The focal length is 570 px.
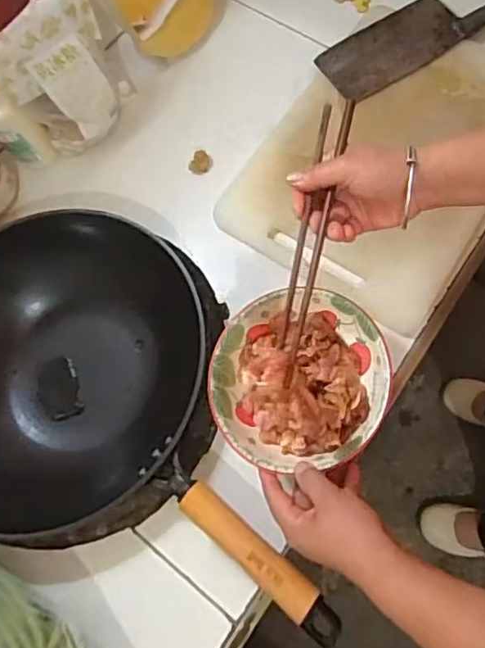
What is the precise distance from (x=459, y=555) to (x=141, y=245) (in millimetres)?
992

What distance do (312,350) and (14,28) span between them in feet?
1.483

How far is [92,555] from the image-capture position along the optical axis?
634 millimetres

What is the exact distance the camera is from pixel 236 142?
746mm

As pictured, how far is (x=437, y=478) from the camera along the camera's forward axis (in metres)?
1.286

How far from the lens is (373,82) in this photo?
0.672m

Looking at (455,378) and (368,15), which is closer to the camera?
(368,15)

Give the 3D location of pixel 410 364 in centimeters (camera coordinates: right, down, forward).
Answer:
(18.1, 4.1, 60.4)

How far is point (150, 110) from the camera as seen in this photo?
75.9cm

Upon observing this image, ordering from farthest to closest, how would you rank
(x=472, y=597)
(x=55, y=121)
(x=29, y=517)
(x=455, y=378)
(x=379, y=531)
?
(x=455, y=378)
(x=55, y=121)
(x=29, y=517)
(x=379, y=531)
(x=472, y=597)

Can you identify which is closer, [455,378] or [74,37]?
[74,37]

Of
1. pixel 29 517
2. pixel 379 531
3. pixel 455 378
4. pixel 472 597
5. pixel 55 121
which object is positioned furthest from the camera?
pixel 455 378

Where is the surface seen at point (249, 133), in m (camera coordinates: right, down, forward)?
(0.011, -0.262, 0.753)

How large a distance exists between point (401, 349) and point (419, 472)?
78.7cm

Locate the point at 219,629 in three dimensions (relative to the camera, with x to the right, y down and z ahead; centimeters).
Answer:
(-1.5, 27.7, 59.6)

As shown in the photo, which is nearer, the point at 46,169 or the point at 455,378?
the point at 46,169

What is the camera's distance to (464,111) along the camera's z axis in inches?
25.74

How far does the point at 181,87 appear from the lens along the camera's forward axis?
2.487ft

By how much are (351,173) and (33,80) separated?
0.401 m

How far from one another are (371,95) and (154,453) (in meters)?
0.482

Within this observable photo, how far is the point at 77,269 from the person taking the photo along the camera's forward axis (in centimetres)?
63.6

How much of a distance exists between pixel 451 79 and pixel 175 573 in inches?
24.99

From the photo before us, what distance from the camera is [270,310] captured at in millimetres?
609
